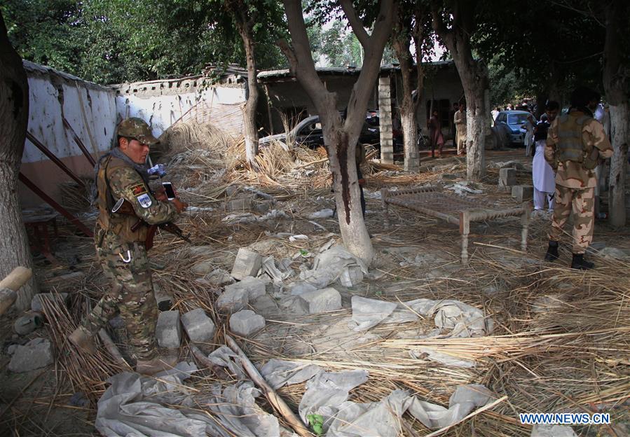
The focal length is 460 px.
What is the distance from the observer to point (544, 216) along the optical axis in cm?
633

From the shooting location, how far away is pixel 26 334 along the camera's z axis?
3.52 meters

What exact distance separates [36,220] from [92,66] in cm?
1228

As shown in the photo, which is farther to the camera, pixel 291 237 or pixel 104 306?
pixel 291 237

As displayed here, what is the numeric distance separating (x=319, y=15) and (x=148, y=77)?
818 cm

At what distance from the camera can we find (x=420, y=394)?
2.67 m

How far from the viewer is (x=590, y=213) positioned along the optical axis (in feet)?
14.0

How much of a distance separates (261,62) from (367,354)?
16331 millimetres

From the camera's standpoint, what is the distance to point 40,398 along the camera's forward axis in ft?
9.46

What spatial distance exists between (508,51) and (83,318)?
9.23 meters

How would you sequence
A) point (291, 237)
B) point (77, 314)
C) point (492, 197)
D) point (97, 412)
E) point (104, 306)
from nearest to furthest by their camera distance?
1. point (97, 412)
2. point (104, 306)
3. point (77, 314)
4. point (291, 237)
5. point (492, 197)

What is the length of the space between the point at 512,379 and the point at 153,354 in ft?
7.53

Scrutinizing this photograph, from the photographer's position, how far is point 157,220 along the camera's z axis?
9.41 ft

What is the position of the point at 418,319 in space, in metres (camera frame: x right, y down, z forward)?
(0.79, 0.77, 3.54)

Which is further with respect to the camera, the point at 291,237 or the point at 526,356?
the point at 291,237

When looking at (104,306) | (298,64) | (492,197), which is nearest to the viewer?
(104,306)

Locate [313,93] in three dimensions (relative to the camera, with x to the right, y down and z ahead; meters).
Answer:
(-0.01, -1.25, 4.63)

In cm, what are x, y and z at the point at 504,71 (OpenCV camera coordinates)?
(473, -367, 1155)

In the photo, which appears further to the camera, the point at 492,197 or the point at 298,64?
the point at 492,197

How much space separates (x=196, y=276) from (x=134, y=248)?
1.58 metres

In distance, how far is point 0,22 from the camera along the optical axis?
3924 mm

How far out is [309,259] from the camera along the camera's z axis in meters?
4.99

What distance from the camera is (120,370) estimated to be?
3.14m
